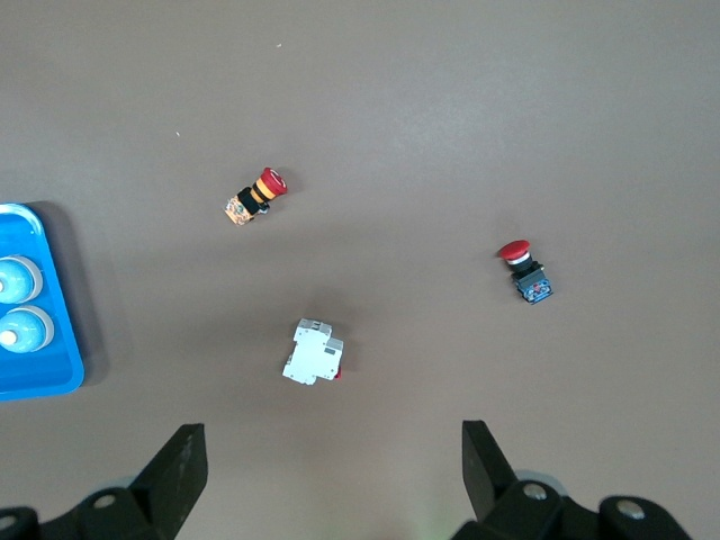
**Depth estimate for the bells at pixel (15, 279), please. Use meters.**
The depth is 0.558m.

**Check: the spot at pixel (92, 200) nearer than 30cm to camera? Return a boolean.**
false

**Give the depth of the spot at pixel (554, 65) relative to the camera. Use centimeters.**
It's 51.6cm away.

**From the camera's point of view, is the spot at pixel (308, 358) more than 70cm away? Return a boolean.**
false

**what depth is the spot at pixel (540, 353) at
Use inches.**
23.6in.

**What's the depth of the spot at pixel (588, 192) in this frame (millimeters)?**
The spot at pixel (588, 192) sits about 548mm away.

